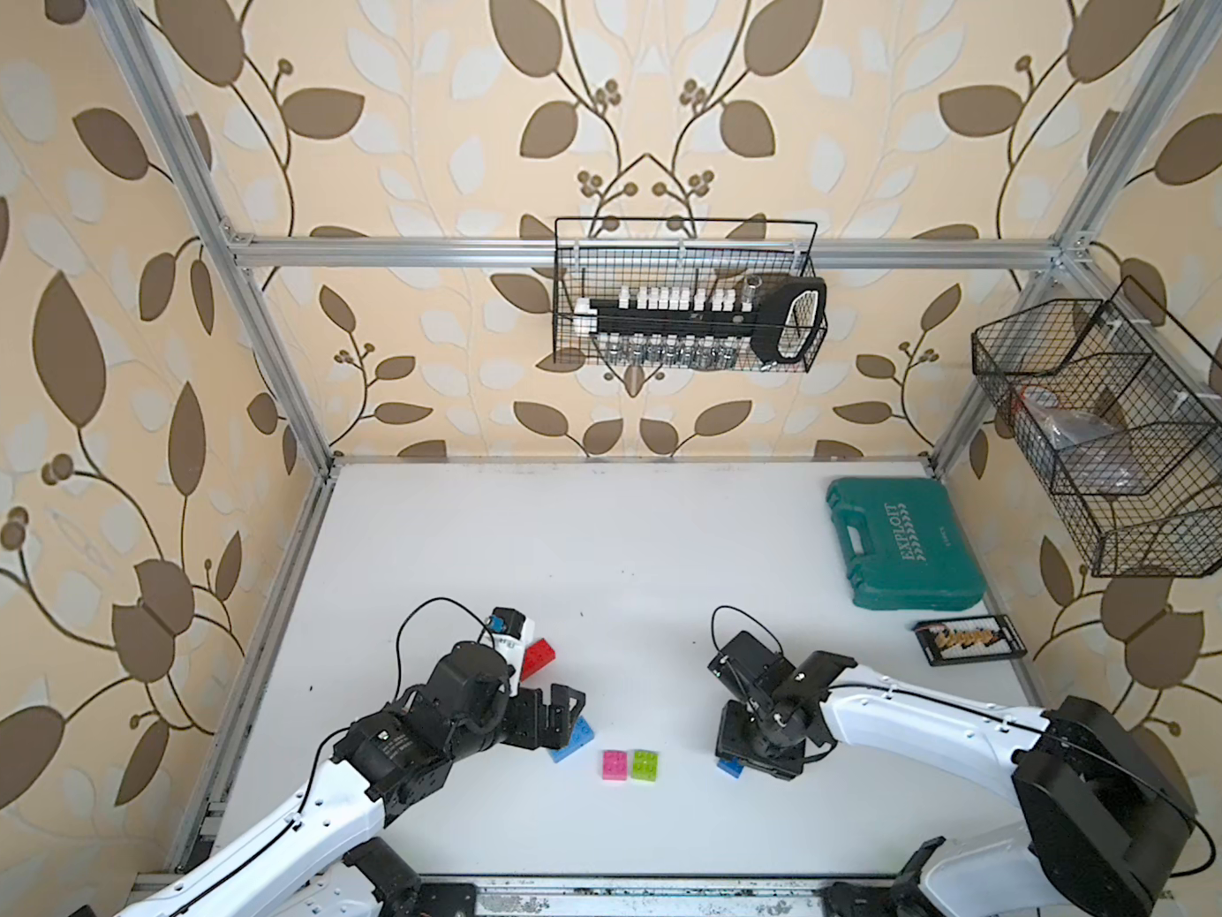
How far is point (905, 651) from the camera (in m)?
0.98
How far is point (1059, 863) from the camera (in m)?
0.45
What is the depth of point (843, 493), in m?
1.12
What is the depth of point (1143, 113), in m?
0.78
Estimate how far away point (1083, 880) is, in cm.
44.5
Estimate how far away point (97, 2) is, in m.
0.71
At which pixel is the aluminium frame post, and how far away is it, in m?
(1189, 38), 0.723 m
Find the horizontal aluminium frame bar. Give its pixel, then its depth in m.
(231, 254), 0.934 m
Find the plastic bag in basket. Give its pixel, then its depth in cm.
(1093, 453), 71.3 cm
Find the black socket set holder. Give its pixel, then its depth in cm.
(776, 319), 84.4 cm
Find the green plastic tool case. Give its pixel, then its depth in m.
(904, 541), 1.044 m
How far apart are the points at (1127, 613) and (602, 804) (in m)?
0.75
